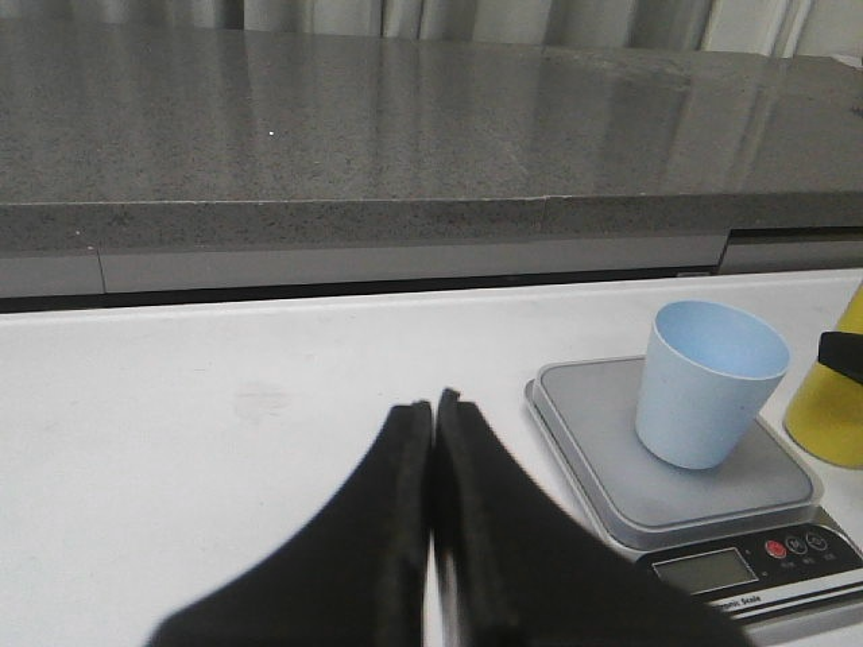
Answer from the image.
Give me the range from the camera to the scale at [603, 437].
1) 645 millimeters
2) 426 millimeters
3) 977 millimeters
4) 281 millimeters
2
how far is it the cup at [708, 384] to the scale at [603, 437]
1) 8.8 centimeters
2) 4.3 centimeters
1
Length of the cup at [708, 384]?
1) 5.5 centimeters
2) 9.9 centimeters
2
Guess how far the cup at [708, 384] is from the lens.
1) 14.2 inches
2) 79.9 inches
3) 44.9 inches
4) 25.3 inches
1
